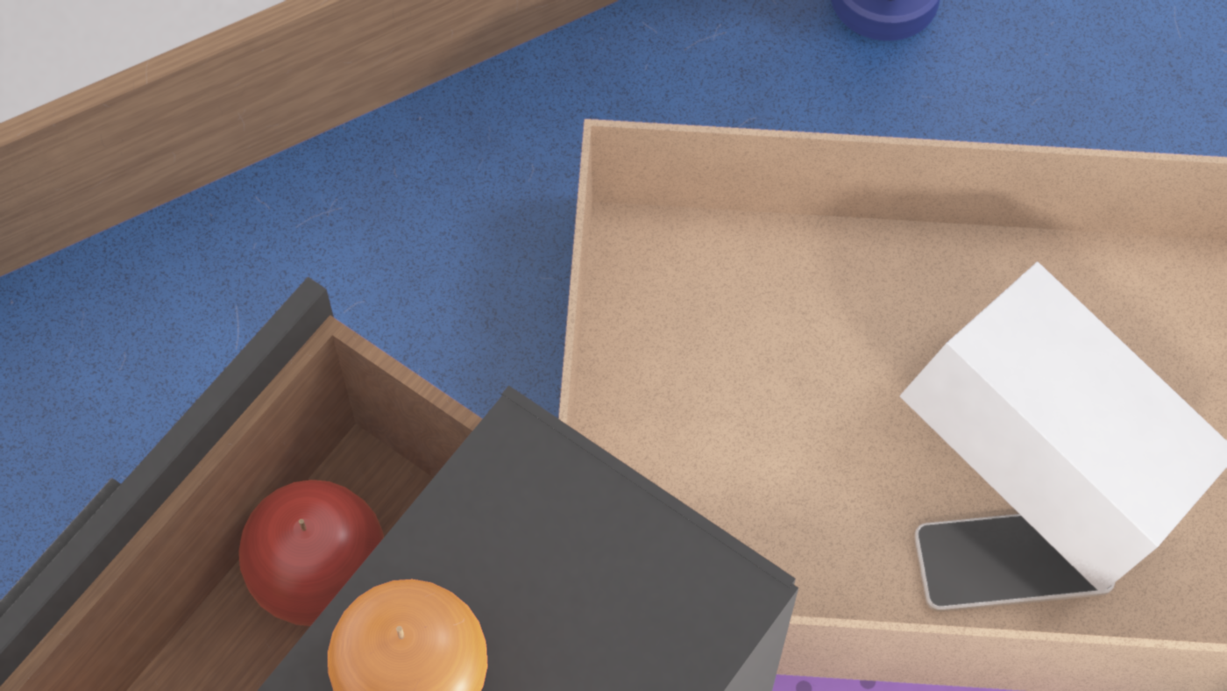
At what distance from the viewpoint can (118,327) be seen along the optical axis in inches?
64.95

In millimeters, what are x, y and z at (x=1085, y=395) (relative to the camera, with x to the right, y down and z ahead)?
(346, 36, 1502)

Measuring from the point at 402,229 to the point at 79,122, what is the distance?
27.8 cm

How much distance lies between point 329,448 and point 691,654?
28.2 centimetres

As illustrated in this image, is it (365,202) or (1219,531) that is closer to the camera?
(1219,531)

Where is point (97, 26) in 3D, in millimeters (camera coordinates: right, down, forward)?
(-693, -428, 2751)

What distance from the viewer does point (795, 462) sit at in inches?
62.90

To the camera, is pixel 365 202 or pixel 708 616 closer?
pixel 708 616

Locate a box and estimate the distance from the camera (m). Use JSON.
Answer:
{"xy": [1069, 427], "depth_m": 1.478}

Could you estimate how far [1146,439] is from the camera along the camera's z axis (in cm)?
150.0

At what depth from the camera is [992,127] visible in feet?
5.70

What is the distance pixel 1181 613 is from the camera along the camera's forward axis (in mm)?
1545

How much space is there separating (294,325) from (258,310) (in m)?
0.67

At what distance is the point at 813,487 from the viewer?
1.59 metres

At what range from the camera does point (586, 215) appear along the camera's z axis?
1.61m

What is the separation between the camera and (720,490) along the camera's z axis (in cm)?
158.7

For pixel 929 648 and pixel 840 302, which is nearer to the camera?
pixel 929 648

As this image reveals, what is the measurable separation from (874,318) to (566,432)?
2.389ft
